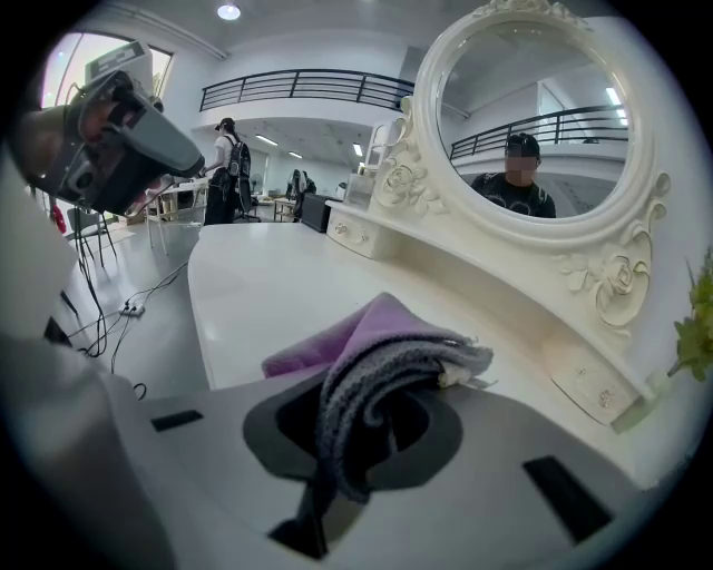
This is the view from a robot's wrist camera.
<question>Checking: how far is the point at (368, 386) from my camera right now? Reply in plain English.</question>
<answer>Somewhere near 0.064 m.</answer>
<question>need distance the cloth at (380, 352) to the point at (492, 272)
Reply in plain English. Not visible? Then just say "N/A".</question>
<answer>Roughly 0.220 m.</answer>
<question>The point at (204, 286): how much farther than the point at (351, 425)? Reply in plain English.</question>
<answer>The point at (204, 286) is 0.100 m farther back.</answer>
